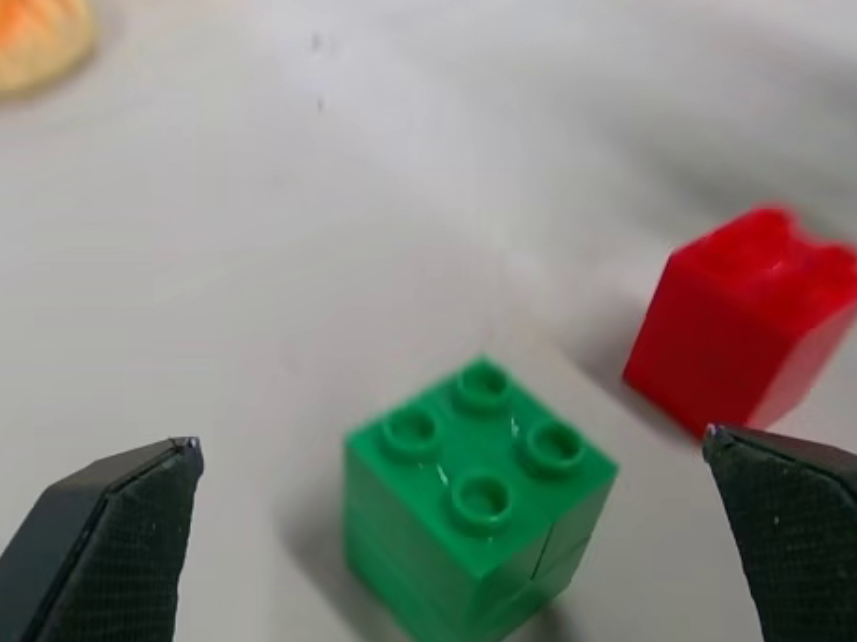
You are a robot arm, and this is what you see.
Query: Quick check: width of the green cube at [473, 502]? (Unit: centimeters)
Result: about 4.3 centimeters
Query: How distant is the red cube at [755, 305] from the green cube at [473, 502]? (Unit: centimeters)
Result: about 7.5 centimeters
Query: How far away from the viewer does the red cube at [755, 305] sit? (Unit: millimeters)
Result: about 142 millimeters
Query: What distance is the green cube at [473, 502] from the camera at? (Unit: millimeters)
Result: about 110 millimeters
